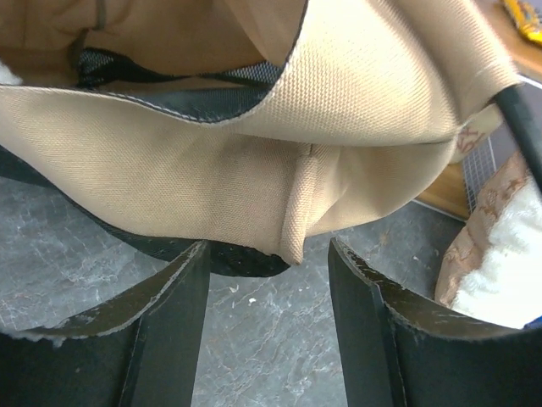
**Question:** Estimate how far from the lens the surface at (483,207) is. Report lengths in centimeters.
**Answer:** 41.7

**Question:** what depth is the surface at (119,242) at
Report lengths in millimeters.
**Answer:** 409

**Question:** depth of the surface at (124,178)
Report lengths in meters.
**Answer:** 0.135

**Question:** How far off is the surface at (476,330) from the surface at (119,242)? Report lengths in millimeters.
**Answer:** 404

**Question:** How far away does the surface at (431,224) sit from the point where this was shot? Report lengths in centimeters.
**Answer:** 59.5

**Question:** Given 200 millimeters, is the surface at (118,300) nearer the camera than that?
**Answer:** yes

